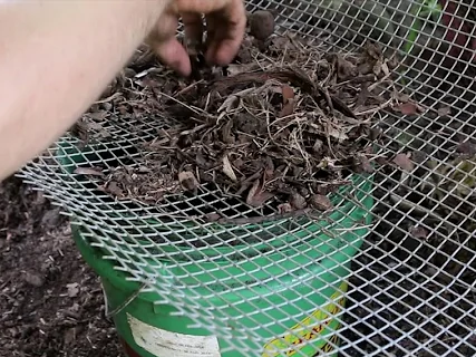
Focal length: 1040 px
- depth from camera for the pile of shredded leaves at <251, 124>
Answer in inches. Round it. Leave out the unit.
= 42
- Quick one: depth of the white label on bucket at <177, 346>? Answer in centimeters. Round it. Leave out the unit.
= 107
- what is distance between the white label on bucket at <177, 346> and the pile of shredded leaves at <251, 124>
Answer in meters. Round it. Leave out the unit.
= 0.24
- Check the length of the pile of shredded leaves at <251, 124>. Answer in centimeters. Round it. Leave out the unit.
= 35
